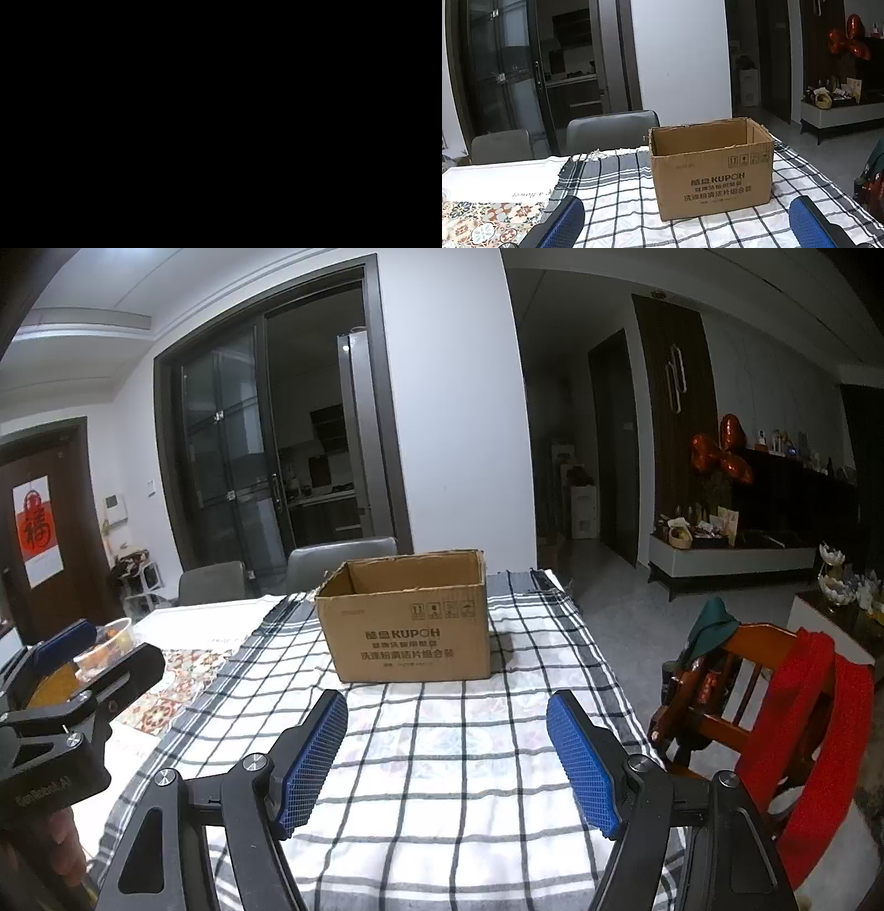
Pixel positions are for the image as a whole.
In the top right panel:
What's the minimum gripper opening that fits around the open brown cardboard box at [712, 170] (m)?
0.230
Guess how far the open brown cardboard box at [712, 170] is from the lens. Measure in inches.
17.6
